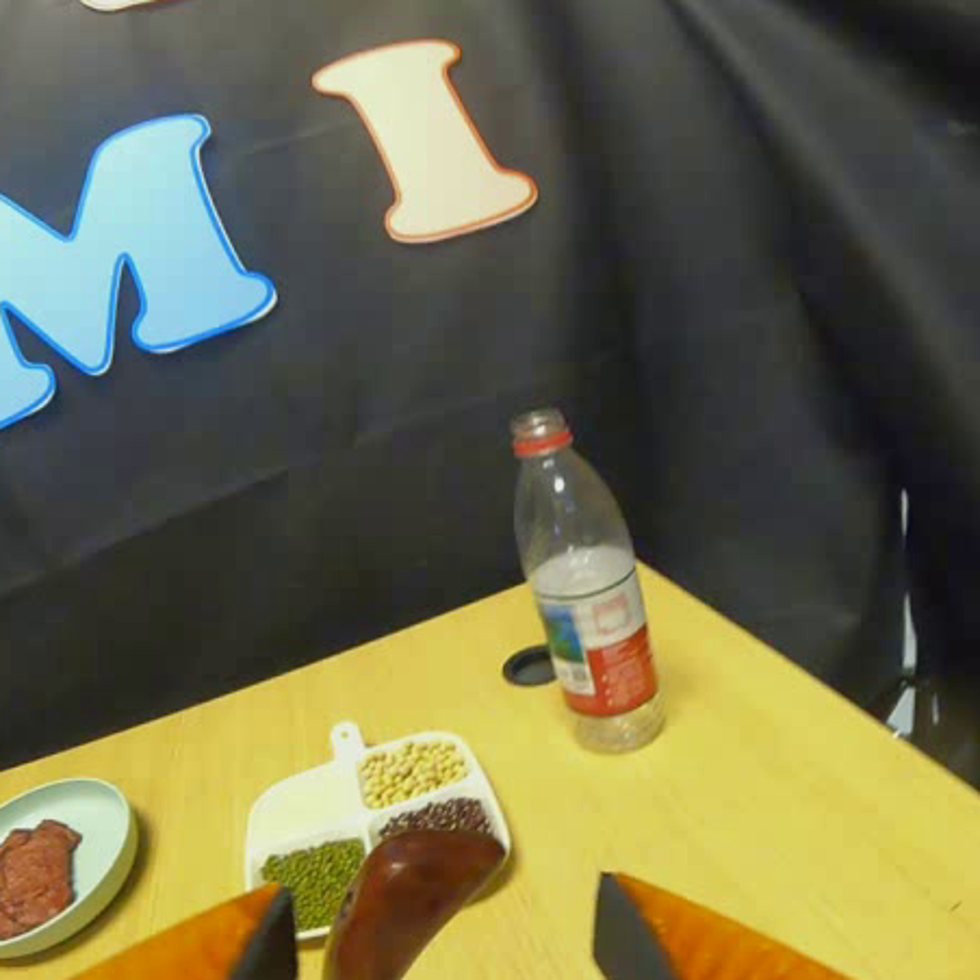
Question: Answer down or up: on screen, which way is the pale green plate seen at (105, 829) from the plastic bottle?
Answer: Down

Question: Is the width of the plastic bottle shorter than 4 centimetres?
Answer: No

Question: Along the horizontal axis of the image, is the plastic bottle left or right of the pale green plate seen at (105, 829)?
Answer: Right

